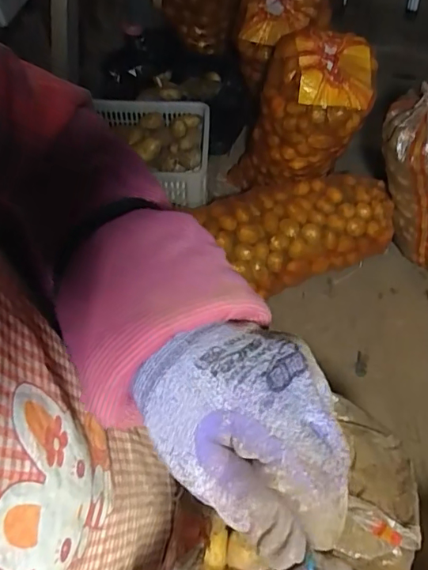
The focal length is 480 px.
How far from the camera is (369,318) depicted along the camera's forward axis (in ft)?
4.43

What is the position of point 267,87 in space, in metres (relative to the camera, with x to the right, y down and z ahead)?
(0.132, -0.493, 1.118)

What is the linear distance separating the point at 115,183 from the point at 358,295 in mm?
1237

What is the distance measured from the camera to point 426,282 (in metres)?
1.37

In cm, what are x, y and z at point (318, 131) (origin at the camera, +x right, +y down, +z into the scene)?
(24.9, -36.7, 107.7)

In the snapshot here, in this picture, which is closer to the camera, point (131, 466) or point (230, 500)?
point (230, 500)

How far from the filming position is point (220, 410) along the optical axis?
0.649 ft

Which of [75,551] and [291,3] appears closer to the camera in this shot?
[75,551]

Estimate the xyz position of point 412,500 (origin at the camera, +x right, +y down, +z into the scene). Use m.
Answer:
(0.208, 0.219, 0.520)

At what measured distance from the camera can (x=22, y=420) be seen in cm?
19.4

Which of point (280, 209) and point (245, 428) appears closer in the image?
point (245, 428)

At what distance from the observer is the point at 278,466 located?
18.7cm

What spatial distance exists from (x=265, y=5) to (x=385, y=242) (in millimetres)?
721

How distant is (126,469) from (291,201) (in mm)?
999

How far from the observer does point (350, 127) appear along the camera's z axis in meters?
1.07

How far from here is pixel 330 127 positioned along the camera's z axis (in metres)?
1.06

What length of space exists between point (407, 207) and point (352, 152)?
0.47 m

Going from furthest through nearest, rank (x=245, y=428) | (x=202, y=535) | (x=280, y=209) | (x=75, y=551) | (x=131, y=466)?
1. (x=280, y=209)
2. (x=202, y=535)
3. (x=131, y=466)
4. (x=75, y=551)
5. (x=245, y=428)

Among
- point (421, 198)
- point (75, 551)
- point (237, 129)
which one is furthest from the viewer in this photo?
point (237, 129)

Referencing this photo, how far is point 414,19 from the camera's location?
2164 millimetres

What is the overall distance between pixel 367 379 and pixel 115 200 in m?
1.12

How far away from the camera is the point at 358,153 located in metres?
1.59

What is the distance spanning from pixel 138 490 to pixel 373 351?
3.490 feet
